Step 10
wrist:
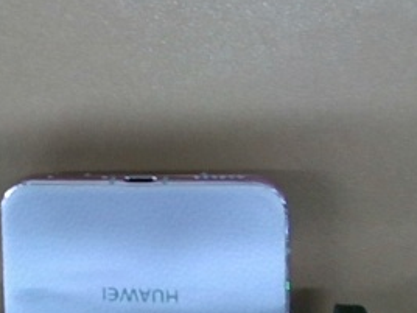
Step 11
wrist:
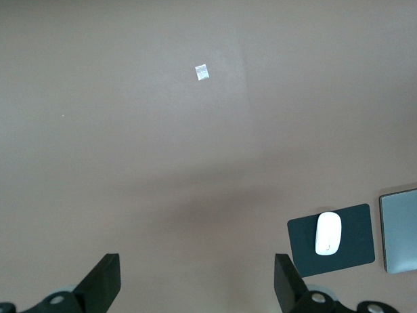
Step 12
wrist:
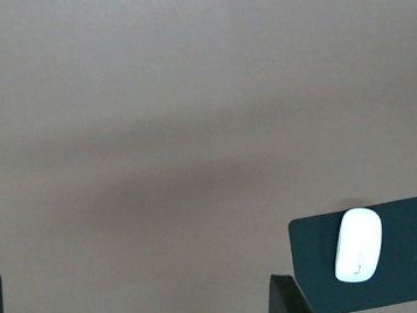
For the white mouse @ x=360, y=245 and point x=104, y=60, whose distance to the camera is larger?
The white mouse @ x=360, y=245

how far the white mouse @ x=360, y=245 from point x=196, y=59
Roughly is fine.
349 mm

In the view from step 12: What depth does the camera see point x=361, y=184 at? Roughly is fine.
664 mm

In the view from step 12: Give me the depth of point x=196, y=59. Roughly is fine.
586 mm

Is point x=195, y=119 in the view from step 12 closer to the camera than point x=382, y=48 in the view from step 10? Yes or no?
No

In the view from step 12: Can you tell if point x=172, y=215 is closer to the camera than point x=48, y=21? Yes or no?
No

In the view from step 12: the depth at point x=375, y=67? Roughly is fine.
618 mm

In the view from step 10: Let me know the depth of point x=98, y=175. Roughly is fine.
165 mm

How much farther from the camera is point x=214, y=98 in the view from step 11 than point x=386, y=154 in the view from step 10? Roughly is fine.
420 mm

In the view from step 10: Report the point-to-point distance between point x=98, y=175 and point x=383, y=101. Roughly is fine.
80 mm

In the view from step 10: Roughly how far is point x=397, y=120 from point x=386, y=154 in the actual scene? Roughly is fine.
10 mm

